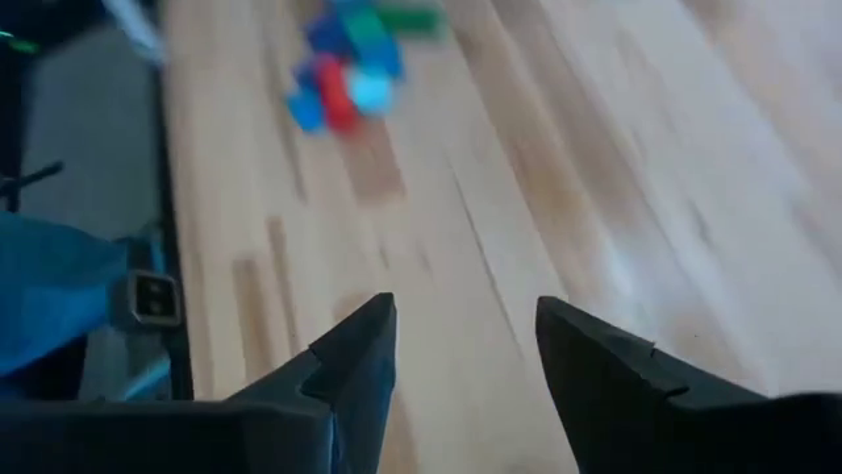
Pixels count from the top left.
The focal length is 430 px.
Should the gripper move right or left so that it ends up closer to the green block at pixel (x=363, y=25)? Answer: Left
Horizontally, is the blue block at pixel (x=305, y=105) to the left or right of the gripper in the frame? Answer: Left
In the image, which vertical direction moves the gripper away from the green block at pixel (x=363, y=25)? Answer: Down
